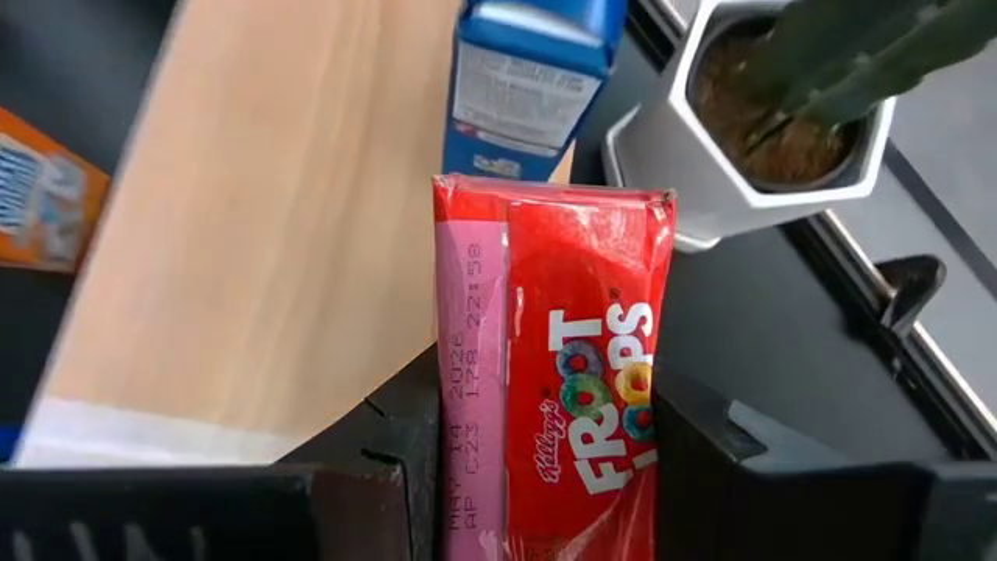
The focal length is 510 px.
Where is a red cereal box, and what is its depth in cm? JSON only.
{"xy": [552, 251], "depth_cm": 8.2}
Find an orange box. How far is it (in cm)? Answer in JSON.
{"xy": [53, 187], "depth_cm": 30.2}
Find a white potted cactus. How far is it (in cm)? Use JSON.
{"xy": [756, 134], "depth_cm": 27.9}
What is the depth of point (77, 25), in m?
0.370
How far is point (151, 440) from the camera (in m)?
0.200
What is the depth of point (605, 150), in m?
0.391
